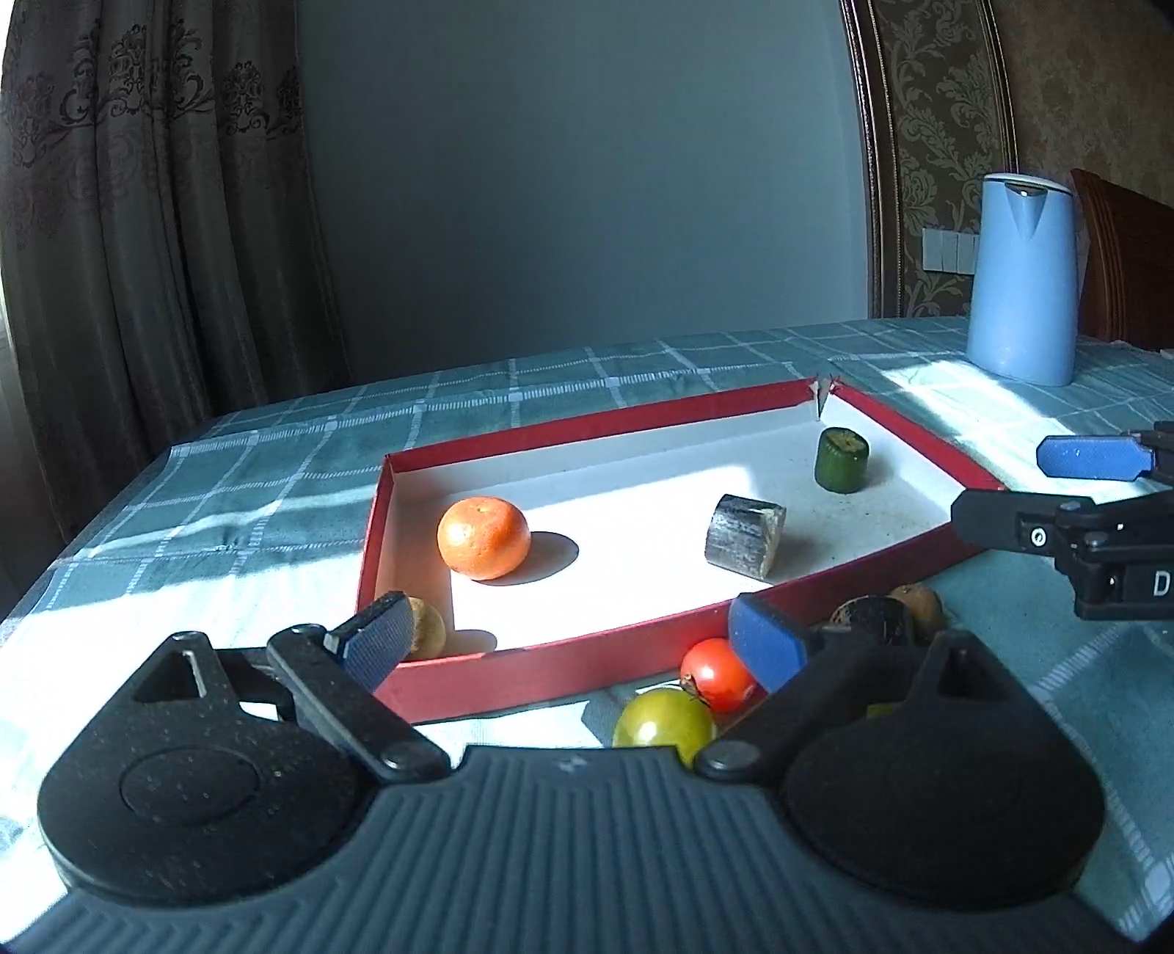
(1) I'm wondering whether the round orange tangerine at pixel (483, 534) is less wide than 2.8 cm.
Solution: No.
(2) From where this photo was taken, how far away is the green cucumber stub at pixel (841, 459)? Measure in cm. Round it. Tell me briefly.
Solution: 29 cm or so.
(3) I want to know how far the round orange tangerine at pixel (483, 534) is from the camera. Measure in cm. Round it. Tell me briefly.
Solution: Approximately 25 cm.
